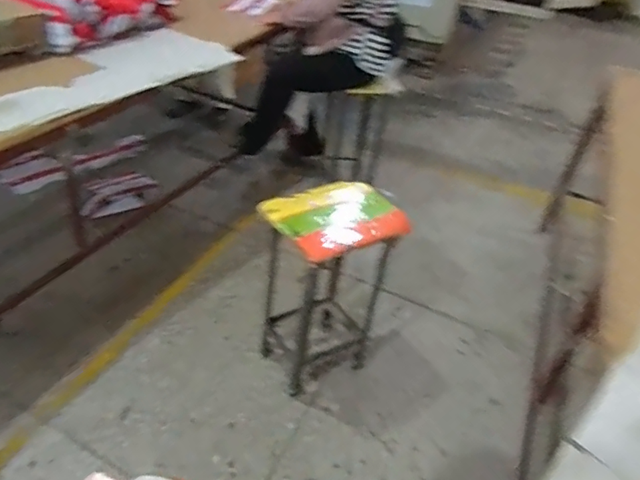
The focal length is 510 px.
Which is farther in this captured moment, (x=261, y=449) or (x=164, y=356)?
(x=164, y=356)

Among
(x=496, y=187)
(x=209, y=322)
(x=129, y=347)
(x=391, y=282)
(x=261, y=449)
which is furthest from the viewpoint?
(x=496, y=187)

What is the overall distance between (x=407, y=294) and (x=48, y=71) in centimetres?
131.6

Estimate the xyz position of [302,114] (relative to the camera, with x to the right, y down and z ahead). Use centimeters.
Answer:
(-6.7, -47.2, 190.7)

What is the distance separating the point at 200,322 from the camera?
158.6cm

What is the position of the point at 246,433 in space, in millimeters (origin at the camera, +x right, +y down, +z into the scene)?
(-193, 506, 1322)

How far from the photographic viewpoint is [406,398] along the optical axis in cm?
149.5

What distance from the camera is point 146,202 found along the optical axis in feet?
6.502

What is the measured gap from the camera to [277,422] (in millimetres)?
1354

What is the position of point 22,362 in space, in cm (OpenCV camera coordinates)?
(-84.3, 34.9, 137.1)

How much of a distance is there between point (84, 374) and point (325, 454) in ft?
2.275

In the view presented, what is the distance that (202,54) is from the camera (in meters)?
1.428

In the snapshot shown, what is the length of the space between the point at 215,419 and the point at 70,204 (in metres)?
0.960

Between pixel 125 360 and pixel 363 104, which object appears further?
pixel 363 104

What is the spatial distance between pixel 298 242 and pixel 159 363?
2.042ft

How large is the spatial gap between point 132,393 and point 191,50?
38.02 inches

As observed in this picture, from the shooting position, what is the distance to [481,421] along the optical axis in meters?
1.444

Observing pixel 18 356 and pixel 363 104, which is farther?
pixel 363 104

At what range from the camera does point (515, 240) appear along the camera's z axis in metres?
2.173

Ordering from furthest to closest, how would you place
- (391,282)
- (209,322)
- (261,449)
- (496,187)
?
(496,187), (391,282), (209,322), (261,449)

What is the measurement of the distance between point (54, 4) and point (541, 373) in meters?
1.589

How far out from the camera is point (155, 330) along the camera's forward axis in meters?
1.524

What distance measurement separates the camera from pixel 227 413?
1.352m
